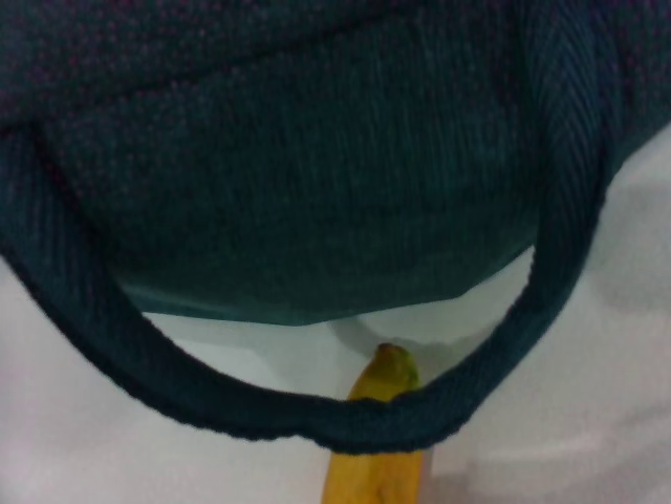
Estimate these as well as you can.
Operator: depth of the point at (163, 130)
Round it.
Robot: 5 in
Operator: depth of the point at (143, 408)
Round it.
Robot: 11 in
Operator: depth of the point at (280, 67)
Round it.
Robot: 5 in
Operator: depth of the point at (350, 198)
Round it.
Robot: 5 in
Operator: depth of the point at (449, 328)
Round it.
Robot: 11 in
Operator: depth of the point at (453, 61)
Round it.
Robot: 5 in
